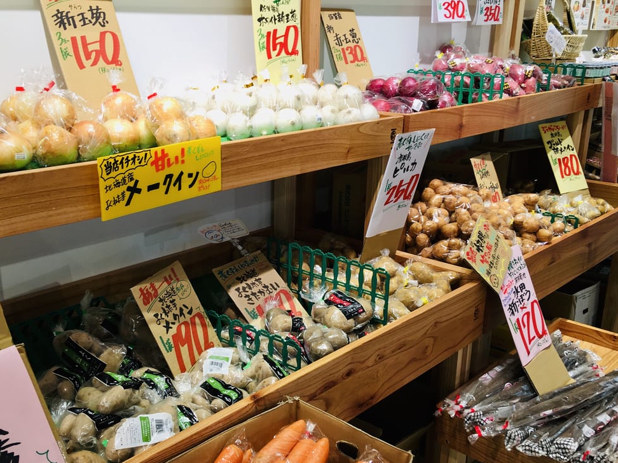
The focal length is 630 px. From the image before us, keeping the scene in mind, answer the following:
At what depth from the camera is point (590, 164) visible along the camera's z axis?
11.6 feet

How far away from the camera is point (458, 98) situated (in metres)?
2.58

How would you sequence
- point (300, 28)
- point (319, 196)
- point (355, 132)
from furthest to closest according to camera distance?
point (319, 196) → point (300, 28) → point (355, 132)

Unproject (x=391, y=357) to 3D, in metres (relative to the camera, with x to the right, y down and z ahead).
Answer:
(0.22, 0.34, 1.71)

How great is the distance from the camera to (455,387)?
2226 mm

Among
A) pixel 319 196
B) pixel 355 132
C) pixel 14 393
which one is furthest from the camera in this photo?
pixel 319 196

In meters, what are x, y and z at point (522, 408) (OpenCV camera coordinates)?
(0.66, 0.55, 1.98)

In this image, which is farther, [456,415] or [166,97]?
[456,415]

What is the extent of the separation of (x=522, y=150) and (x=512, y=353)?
50.0 inches

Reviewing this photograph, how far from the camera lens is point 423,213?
240cm

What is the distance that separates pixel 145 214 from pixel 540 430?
137cm

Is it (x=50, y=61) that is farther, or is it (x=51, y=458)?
(x=50, y=61)

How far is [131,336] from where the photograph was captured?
1.71 metres

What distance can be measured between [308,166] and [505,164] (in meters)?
1.66

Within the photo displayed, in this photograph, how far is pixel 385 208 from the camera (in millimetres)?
2086

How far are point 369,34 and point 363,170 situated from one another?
662mm

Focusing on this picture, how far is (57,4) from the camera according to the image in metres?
1.61

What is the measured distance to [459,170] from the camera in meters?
2.87

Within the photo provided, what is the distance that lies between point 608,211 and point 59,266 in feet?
7.76

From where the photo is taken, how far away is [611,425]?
1.88m

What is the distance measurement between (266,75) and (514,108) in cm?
110

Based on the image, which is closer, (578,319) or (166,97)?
(166,97)

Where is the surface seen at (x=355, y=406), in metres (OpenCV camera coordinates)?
(0.12, 0.45, 1.63)
